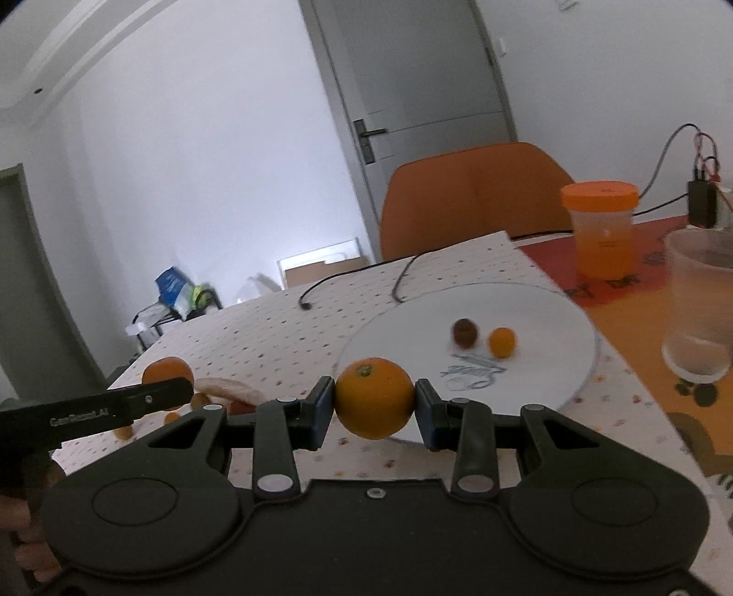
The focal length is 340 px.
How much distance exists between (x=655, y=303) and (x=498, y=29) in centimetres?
159.3

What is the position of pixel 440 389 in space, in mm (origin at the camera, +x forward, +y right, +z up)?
(266, 50, -68)

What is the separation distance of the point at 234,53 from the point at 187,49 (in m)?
0.35

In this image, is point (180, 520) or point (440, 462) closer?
point (180, 520)

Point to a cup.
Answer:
[697, 303]

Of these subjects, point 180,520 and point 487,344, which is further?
point 487,344

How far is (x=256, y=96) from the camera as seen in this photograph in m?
1.48

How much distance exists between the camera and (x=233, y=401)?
29.6cm

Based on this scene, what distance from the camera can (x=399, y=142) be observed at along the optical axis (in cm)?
157.3

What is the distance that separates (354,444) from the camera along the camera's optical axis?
242 mm

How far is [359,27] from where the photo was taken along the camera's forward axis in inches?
51.81

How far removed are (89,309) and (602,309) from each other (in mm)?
3051

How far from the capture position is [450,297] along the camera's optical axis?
1.120 feet

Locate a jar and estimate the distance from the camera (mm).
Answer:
(600, 226), 321 mm

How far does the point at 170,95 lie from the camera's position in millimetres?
1445

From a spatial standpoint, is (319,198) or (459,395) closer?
(459,395)

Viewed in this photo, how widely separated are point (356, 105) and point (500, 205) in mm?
1149

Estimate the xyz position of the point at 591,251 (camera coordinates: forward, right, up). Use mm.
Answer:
(346, 254, 63)

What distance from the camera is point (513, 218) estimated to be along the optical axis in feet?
2.36
